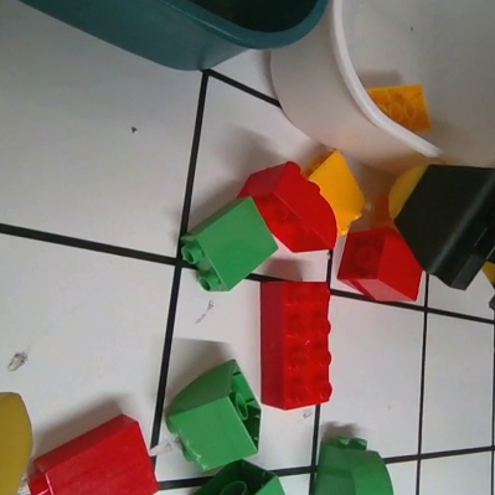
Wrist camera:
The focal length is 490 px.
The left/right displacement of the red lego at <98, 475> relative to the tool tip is 65 mm left.
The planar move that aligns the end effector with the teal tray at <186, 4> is 29 mm left and 70 mm up.
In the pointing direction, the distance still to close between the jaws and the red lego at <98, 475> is 58 mm.
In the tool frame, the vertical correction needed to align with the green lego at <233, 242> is 33 mm down.
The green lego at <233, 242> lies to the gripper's left.
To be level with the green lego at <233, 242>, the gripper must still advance 140 mm.
